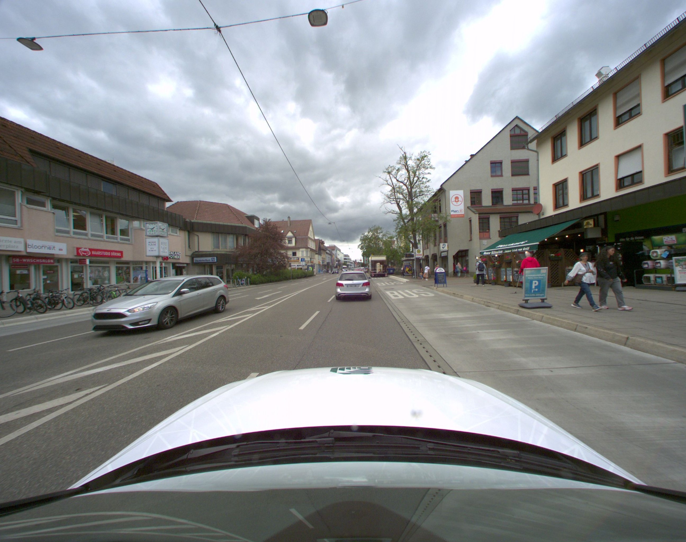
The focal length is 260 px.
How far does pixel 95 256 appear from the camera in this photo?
68.5ft

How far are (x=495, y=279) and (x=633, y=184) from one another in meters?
7.11

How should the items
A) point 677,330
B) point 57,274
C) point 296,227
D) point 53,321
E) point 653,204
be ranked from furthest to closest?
point 296,227
point 57,274
point 653,204
point 53,321
point 677,330

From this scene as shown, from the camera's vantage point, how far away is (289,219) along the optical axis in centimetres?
7044

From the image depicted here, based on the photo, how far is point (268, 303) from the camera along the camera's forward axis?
38.9 feet

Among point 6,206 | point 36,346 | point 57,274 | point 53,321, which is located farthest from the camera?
point 57,274

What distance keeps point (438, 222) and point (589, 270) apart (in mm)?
26717

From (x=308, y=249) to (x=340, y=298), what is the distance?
54424 mm

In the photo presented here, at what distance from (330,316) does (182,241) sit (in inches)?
1226

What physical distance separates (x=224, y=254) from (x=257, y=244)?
15.7 feet

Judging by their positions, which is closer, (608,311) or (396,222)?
(608,311)

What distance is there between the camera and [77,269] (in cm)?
2313

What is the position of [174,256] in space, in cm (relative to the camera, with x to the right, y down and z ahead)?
(-1958, -142, 2897)

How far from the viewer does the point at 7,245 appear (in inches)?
585

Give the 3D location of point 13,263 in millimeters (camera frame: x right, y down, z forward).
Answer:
(-20614, -347, 15850)

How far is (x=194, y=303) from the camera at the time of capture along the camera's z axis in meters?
8.27

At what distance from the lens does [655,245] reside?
10786 mm

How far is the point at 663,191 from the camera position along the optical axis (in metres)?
8.69

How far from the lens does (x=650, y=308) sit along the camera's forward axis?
641 centimetres

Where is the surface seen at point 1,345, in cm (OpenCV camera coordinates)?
(-826, 179, 612)

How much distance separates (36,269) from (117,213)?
6.82 meters

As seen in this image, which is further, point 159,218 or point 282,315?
point 159,218

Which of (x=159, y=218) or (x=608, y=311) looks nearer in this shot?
(x=608, y=311)
